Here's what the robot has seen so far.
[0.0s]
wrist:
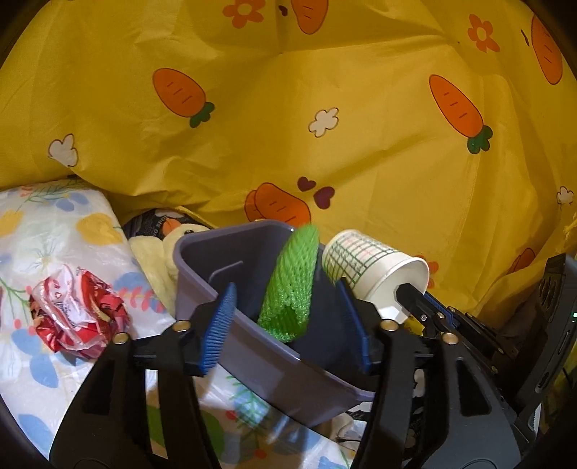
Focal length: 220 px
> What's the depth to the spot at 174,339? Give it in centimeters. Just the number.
6.7
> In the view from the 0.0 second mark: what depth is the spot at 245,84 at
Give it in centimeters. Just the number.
41.3
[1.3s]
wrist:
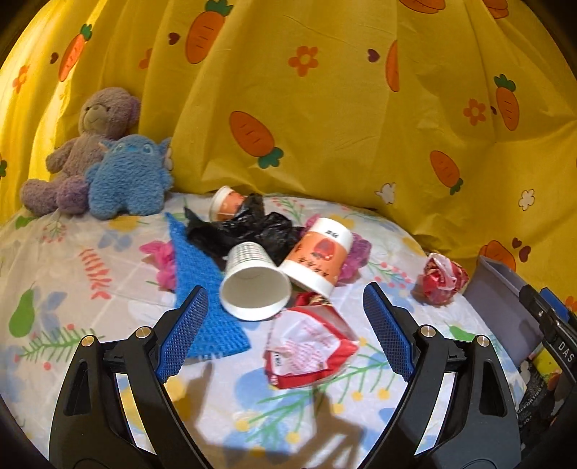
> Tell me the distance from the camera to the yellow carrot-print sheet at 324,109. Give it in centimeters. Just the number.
42.1
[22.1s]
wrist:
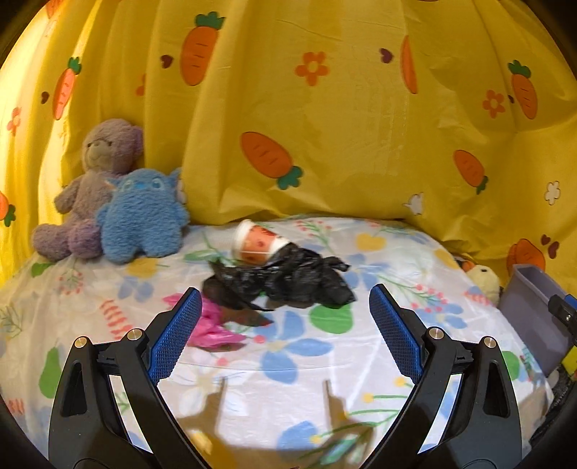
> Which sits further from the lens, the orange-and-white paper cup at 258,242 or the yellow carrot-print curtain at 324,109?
yellow carrot-print curtain
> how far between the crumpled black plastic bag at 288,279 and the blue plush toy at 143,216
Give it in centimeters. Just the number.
28.5
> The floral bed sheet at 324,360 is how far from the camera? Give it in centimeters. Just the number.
20.9
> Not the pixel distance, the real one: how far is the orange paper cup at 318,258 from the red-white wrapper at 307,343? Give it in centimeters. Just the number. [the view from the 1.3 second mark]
9.1
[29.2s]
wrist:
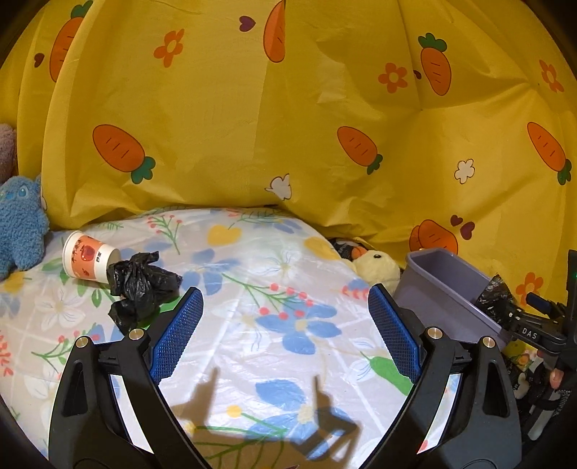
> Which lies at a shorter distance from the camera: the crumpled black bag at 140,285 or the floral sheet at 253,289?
crumpled black bag
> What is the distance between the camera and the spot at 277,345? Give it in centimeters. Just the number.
22.4
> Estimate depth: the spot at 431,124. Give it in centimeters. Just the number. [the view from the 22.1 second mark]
41.1
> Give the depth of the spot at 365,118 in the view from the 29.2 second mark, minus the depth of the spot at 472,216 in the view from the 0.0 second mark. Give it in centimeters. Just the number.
18.7
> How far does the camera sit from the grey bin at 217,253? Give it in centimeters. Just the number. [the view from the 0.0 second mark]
25.3
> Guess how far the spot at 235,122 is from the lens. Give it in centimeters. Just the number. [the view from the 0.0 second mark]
46.0
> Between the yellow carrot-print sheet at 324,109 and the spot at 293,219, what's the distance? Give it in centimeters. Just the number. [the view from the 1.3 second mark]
25.3
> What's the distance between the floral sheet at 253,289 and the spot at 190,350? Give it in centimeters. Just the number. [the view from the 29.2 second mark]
12.7
